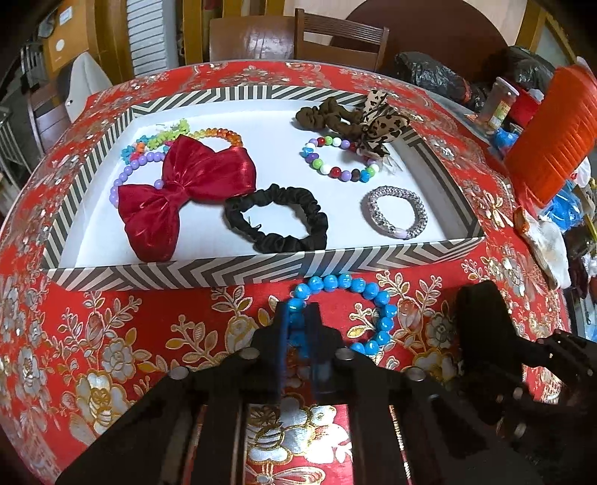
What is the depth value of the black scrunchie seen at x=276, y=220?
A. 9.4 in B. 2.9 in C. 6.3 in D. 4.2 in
C
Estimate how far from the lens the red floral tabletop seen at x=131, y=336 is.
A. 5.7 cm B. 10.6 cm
B
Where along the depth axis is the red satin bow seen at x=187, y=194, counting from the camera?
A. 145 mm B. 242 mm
A
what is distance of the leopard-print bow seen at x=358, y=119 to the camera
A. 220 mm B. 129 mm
A
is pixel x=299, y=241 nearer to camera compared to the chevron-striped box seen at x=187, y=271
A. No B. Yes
A
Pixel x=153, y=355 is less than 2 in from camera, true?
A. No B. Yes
A
